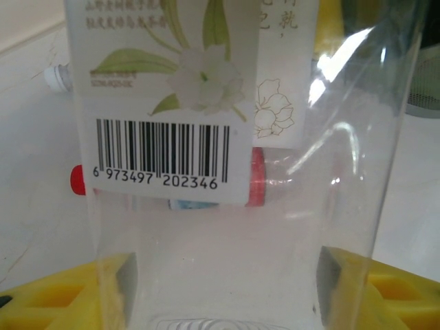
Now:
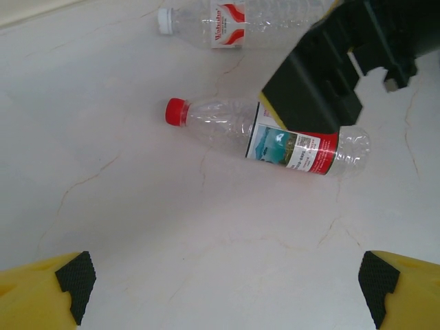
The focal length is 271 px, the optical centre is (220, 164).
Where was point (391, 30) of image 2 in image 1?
moved
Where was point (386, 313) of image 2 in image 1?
on the gripper
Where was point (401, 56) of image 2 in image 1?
moved
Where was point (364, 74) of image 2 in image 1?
moved
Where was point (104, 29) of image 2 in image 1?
out of view
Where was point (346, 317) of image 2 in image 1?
out of view
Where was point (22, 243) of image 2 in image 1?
out of view
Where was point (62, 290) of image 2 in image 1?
on the gripper
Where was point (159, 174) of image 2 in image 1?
[82, 255]
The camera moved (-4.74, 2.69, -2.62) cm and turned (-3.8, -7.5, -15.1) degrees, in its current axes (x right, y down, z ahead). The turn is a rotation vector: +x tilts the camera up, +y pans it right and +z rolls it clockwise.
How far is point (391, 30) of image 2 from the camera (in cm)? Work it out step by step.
In image 1: it moved, so can't triangulate
Depth by eye ≈ 15.4 cm
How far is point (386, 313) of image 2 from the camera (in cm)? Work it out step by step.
In image 1: it moves with the camera, so can't triangulate
Depth by eye ≈ 8.0 cm
